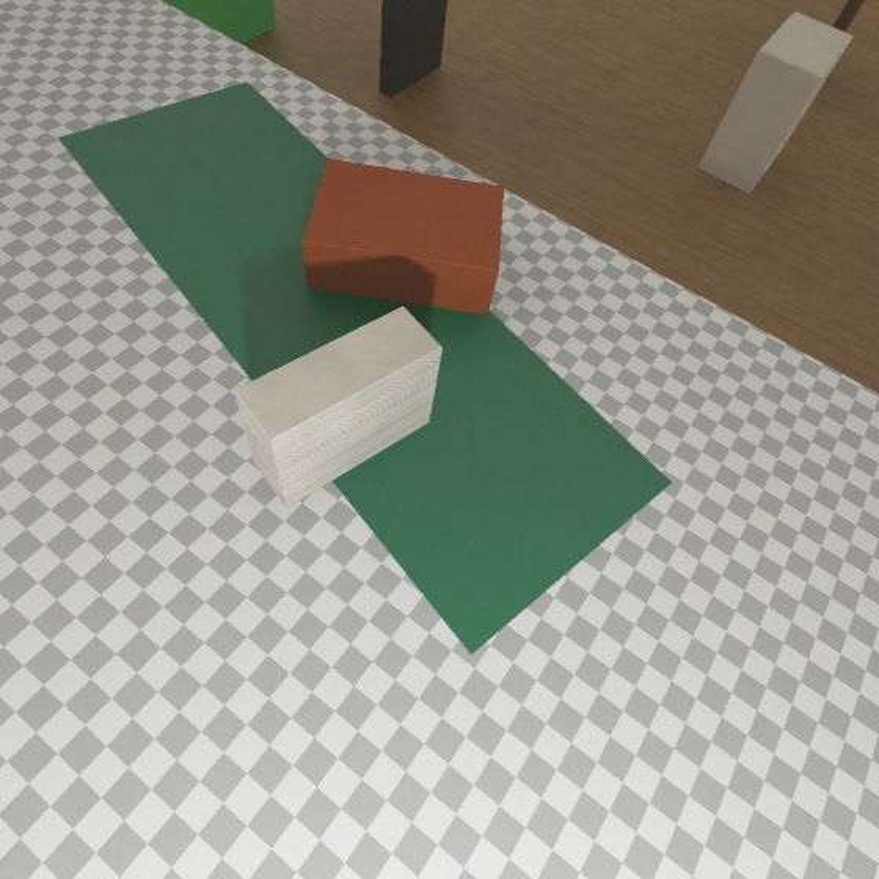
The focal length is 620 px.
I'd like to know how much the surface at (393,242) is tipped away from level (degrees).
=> 0°
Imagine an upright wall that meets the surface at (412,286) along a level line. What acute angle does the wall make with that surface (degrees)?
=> 0°
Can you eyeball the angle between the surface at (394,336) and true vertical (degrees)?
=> 90°
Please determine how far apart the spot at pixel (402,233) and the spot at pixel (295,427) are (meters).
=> 0.25 metres
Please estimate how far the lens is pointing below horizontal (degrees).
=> 58°
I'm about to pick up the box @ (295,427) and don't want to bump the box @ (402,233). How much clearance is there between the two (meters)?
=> 0.10 metres
